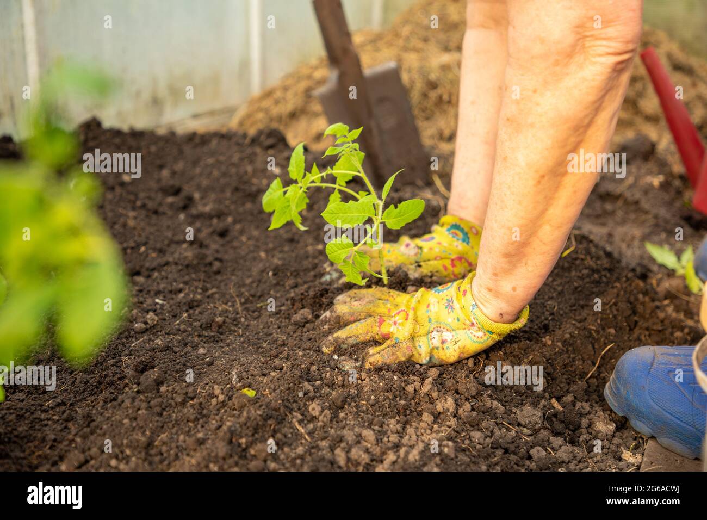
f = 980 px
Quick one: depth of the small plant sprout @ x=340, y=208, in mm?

925 mm.

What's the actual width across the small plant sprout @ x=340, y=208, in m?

0.148 m.

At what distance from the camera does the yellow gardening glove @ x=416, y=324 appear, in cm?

96.1 cm.

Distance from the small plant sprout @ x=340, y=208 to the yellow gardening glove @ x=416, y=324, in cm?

13.8 cm.

